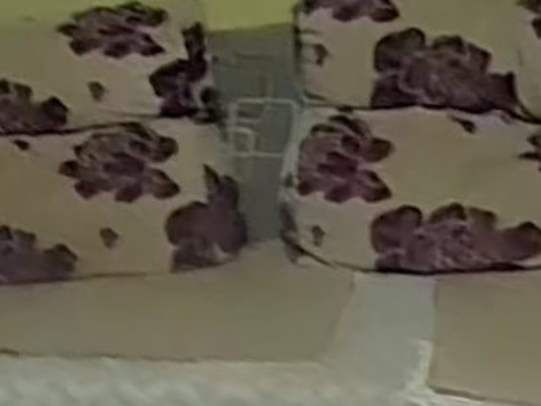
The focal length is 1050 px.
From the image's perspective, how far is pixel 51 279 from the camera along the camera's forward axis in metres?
1.722

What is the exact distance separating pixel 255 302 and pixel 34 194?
44.0 centimetres

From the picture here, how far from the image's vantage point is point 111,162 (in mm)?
1789

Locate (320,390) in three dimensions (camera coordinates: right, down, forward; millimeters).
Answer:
(58, 221, 1244)

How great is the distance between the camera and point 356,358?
1.260 meters

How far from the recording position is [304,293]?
1.634 meters

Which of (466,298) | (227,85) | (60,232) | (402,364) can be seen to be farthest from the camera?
(227,85)

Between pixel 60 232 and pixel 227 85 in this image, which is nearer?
pixel 60 232

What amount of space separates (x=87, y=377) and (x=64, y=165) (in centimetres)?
56.4

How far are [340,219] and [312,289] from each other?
13.7cm

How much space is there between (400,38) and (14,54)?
2.206ft

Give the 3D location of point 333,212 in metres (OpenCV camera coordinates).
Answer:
(0.102, 0.015, 1.715)

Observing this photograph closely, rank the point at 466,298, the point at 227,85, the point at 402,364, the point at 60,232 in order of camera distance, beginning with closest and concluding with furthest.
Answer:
the point at 402,364 < the point at 466,298 < the point at 60,232 < the point at 227,85

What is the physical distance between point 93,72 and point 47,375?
0.691m

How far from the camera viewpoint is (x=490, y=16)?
178.5 centimetres

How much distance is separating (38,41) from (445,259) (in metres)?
0.795

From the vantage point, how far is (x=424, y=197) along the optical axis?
170.6 cm

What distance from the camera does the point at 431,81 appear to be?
177.7 centimetres

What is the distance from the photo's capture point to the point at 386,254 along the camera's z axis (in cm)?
168.5

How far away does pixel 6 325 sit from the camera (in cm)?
157.8

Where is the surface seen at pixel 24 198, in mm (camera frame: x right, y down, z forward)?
(-418, -7, 1767)

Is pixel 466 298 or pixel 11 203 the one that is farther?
pixel 11 203

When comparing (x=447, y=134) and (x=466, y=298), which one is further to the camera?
(x=447, y=134)
